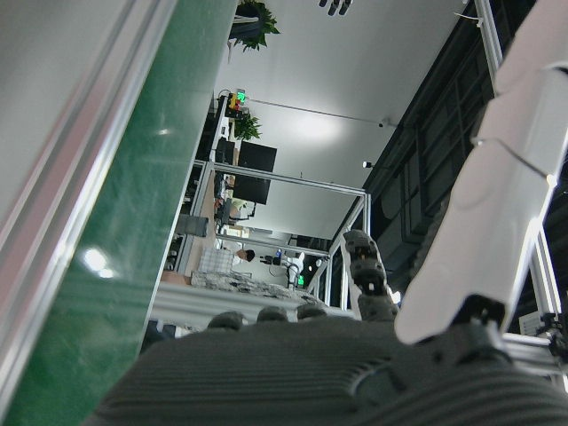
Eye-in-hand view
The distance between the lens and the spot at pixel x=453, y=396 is 0.08 m.
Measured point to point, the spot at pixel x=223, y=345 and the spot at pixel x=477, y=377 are 0.06 m apart.
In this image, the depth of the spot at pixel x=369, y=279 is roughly 0.22 m.
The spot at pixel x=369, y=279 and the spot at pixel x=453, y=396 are 0.14 m apart.
